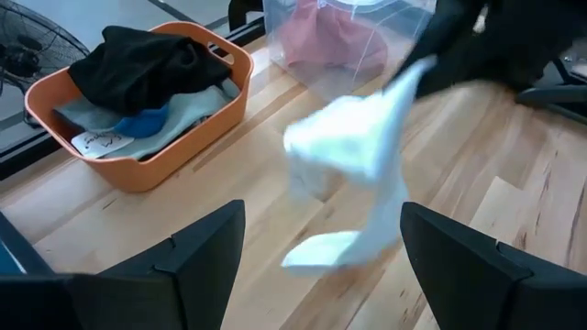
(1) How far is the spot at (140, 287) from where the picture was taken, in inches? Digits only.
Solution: 2
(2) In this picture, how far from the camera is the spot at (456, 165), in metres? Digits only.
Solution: 0.37
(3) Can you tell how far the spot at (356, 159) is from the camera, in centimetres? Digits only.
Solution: 16
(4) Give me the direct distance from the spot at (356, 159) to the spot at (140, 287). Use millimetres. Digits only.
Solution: 133
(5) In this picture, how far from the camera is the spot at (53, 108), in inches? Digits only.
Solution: 12
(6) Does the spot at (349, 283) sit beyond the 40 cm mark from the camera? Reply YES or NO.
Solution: NO
